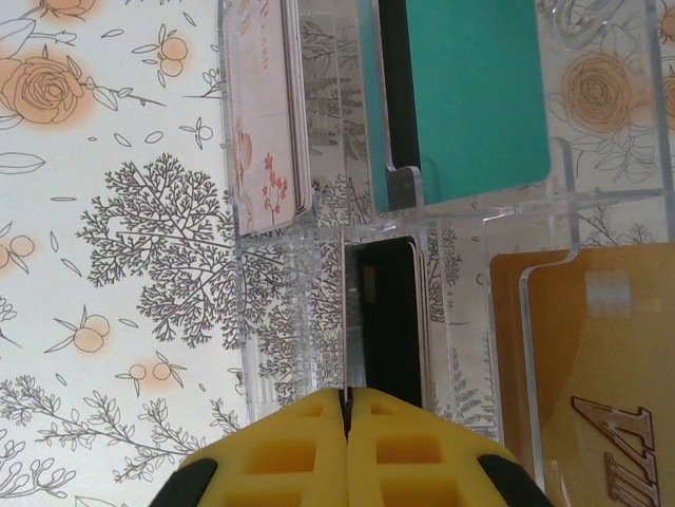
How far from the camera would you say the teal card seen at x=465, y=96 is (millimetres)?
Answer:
101
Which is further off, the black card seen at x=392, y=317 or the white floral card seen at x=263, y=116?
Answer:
white floral card
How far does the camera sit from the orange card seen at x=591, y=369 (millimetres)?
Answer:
88
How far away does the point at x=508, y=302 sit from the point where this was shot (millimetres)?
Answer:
100
